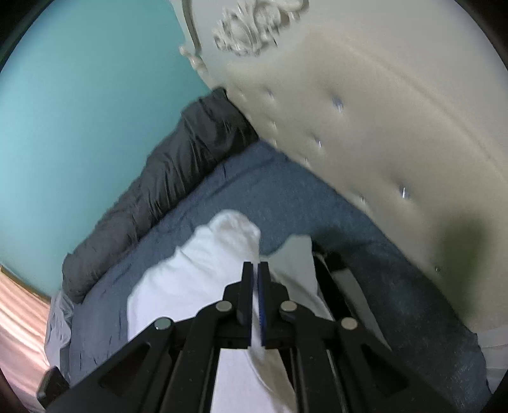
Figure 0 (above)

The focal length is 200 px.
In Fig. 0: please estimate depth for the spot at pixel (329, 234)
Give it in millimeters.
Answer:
approximately 391 mm
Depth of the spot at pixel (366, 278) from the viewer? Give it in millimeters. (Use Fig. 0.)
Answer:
approximately 297 mm
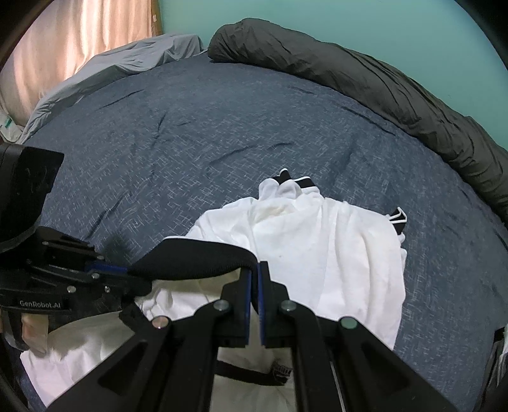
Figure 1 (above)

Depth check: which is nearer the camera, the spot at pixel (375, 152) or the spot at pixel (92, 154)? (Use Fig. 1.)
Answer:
the spot at pixel (92, 154)
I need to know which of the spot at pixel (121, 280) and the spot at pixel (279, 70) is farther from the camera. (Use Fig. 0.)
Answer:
the spot at pixel (121, 280)
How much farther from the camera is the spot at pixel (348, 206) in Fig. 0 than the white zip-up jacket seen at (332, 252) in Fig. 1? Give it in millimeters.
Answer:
214 mm
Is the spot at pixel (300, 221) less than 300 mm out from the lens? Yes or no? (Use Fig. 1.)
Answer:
yes
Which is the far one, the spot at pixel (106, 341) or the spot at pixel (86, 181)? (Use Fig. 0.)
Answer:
the spot at pixel (86, 181)
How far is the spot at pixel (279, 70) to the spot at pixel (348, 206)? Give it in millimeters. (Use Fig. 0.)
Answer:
approximately 308 mm
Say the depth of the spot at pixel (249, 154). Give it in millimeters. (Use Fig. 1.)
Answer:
approximately 326 mm
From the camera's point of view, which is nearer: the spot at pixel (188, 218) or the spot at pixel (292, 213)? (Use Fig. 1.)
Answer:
the spot at pixel (292, 213)
